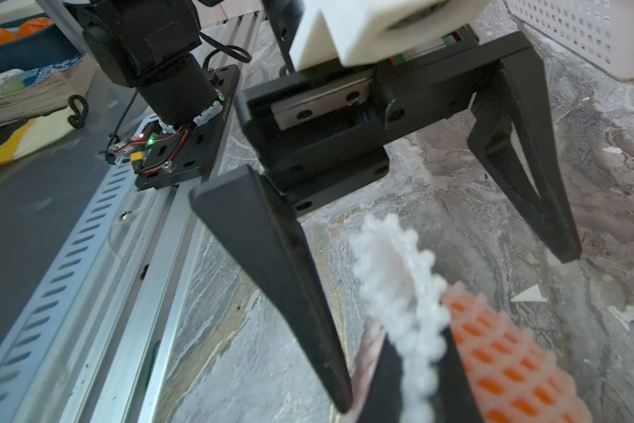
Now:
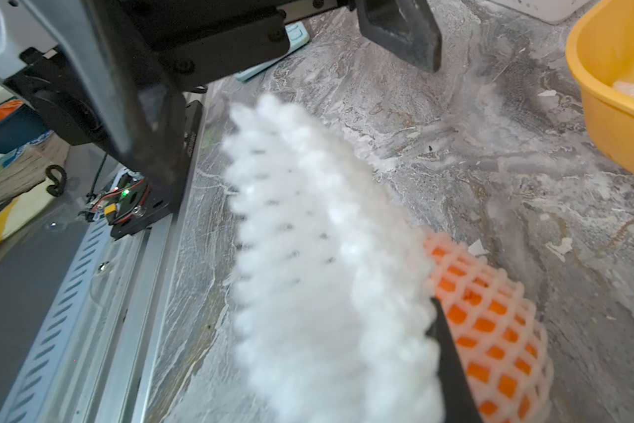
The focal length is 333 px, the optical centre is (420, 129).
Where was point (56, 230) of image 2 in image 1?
[72, 163]
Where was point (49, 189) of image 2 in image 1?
[70, 119]
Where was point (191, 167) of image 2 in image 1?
[224, 134]
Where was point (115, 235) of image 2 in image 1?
[139, 185]
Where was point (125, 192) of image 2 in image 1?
[151, 141]
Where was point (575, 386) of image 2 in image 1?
out of view
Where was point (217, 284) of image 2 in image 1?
hidden
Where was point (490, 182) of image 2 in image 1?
hidden
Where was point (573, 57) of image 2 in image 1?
out of view
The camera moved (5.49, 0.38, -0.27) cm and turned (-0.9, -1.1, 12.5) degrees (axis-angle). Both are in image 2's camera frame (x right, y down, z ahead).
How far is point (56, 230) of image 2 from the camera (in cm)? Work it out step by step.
In image 1: (72, 163)
Lens distortion: small, but non-square pixels can throw off triangulation
Estimated depth ~ 39.2 cm
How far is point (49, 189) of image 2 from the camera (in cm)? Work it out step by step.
In image 1: (70, 119)
Lens distortion: small
Corrected for the turn = (70, 119) rotated by (0.9, 1.1, -12.5) degrees = (89, 188)
Disparity in x = 89 - 49 = 40 px
Pixels from centre = 89 - 420 = -331 px
Depth = (focal length * move right - pixels from centre * move ahead) / disparity = (333 * 5.49 - (-331) * (-0.27)) / 40 = (1828.17 - 89.37) / 40 = 1738.8 / 40 = 43.5 cm
